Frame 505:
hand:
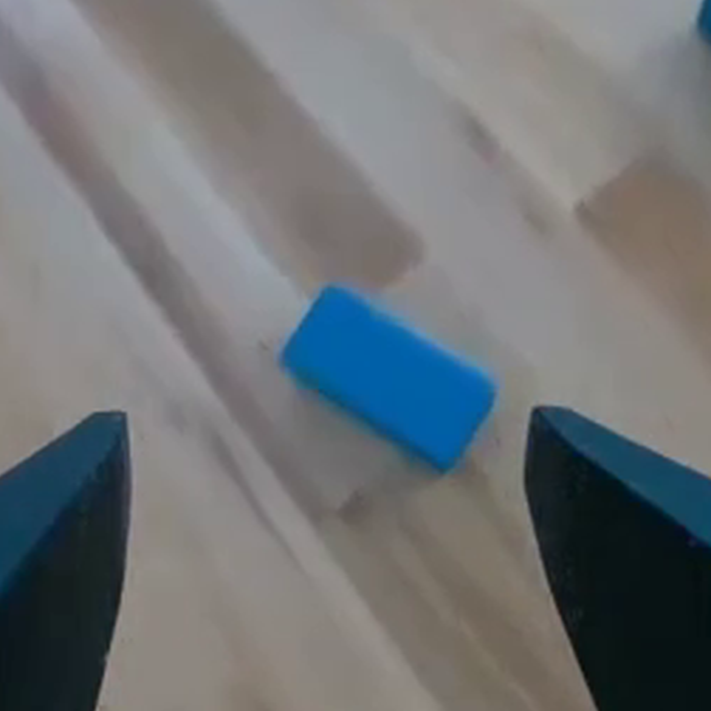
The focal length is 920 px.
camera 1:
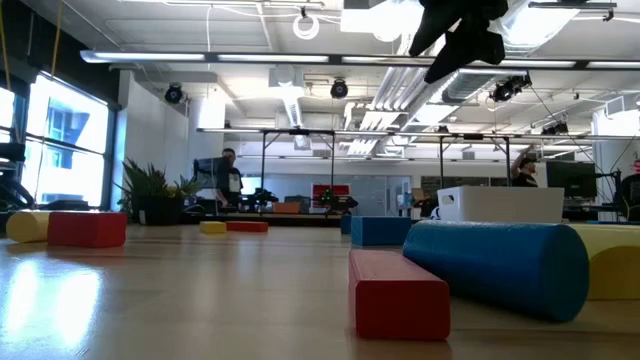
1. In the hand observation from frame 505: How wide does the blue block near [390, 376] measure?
3.2 centimeters.
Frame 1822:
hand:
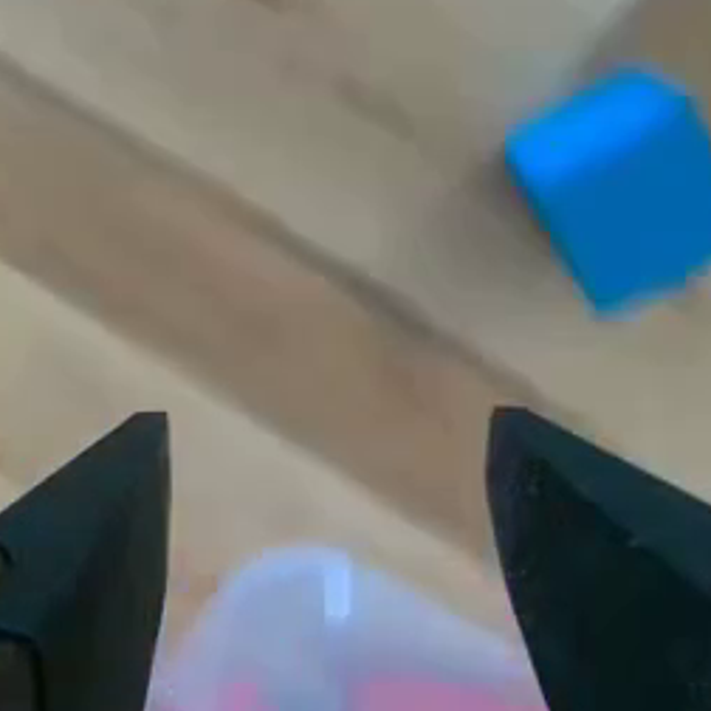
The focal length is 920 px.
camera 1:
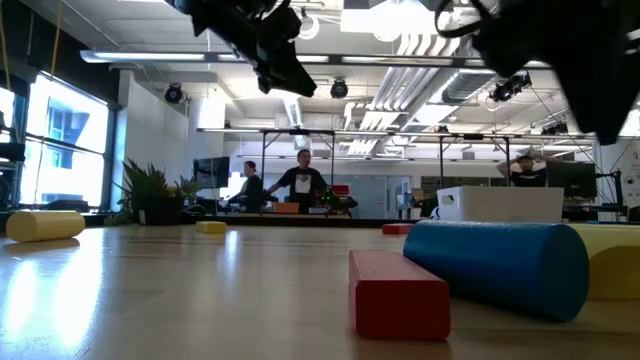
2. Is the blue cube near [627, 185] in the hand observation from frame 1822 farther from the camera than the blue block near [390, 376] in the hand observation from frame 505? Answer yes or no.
No.
